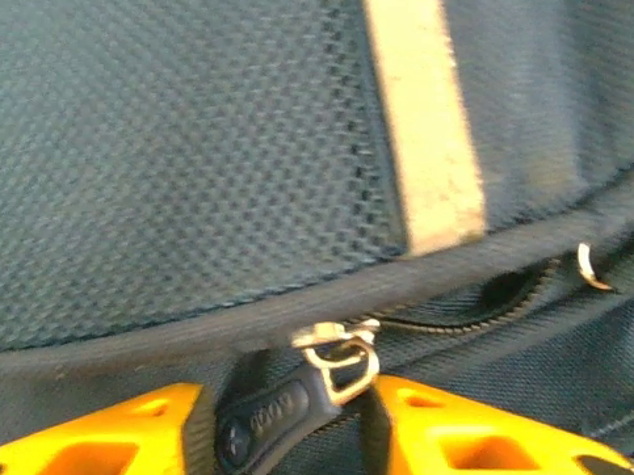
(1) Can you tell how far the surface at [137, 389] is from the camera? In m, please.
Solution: I'd say 0.10 m.
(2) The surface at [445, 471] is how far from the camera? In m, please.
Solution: I'd estimate 0.06 m.
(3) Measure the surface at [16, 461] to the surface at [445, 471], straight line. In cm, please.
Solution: 5 cm or so.
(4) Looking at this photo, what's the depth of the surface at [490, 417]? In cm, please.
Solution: 8 cm or so.
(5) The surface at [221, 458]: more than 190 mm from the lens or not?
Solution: No
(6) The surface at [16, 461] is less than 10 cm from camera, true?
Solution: Yes
